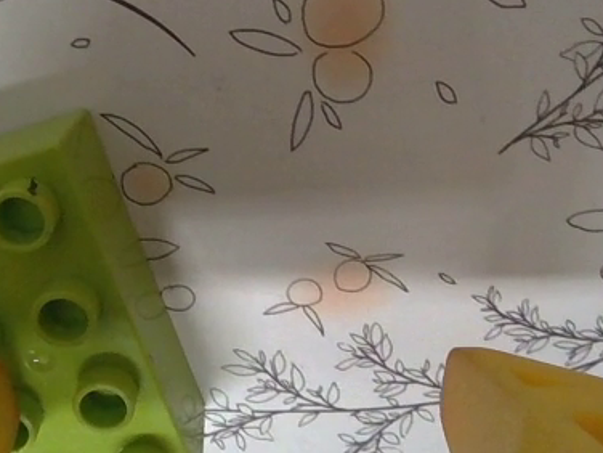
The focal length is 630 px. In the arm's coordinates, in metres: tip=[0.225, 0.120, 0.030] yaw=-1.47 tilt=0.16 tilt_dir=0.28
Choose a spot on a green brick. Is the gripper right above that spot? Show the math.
Green brick: pixel (5, 233)
Where the gripper would land: (227, 308)
Gap right in the picture ~ -0.030 m
Gap up in the picture ~ 0.025 m
Picture right, in the arm's axes = (cos(yaw), sin(yaw)) = (cos(-1.47), sin(-1.47)) = (0.101, -0.995)
Picture up, in the arm's axes = (-sin(yaw), cos(yaw)) = (0.995, 0.101)
Move = gap right * picture right + gap up * picture up = -0.030 * (0.101, -0.995) + 0.025 * (0.995, 0.101) = (0.022, 0.032) m
Target = tip + move = (0.225, 0.120) + (0.022, 0.032) = (0.247, 0.152) m
Distance to move = sqrt(0.022**2 + 0.032**2) = 0.039 m
Lined up (within 0.02 m)? 0.039 >= 0.02, so no
